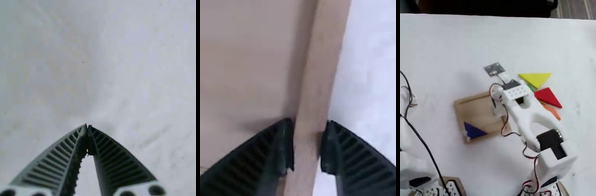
What's the straight distance from the spot at (262,128) over to the spot at (254,164)? (Unit: inches)
0.7 in
Let me know the depth of the spot at (262,128).
[a] 2.7 in
[b] 1.6 in
[c] 4.7 in
[c]
Range to the spot at (345,29)?
[a] 4.1 in
[b] 2.1 in
[a]
How much distance separates the camera from the spot at (392,17)?
[a] 4.1 in
[b] 2.8 in
[a]
Say the depth of the spot at (257,80).
[a] 4.4 in
[b] 2.4 in
[a]
The spot at (392,43) is how far from the camera?
[a] 18.3 in
[b] 4.2 in
[c] 2.0 in
[d] 8.8 in
[b]
Tell me if the spot at (254,164) is nearer to the camera than 6.9 in.
[a] Yes
[b] No
[a]
